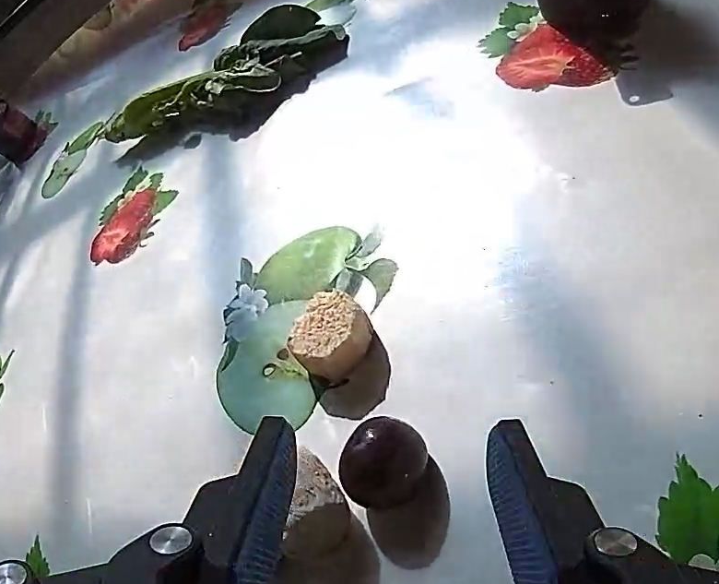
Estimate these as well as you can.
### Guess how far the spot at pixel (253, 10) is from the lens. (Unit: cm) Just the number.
44.3

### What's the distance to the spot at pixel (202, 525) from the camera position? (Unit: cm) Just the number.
8.3

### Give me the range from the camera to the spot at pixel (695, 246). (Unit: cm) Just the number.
15.4

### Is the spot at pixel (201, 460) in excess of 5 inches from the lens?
yes

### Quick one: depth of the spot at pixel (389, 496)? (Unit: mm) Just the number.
150

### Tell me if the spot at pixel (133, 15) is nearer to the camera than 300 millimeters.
no

